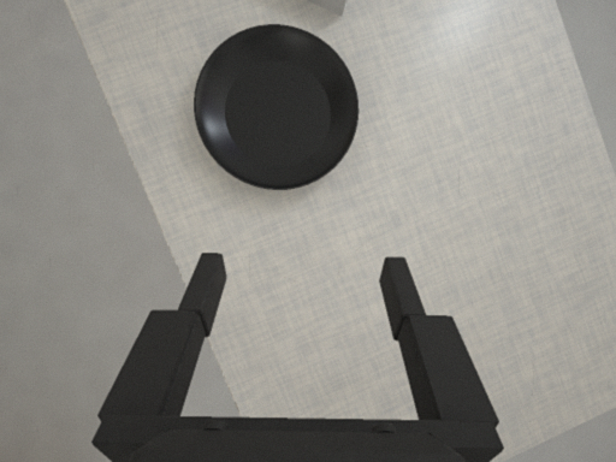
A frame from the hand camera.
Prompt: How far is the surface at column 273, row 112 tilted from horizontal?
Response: 0°.

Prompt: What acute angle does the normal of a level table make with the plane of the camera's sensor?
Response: 85°.

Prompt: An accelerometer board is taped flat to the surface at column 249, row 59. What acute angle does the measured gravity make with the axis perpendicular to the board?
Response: 28°.

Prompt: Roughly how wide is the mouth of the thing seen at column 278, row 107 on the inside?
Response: 0.17 m.

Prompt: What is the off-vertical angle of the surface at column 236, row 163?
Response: 58°.

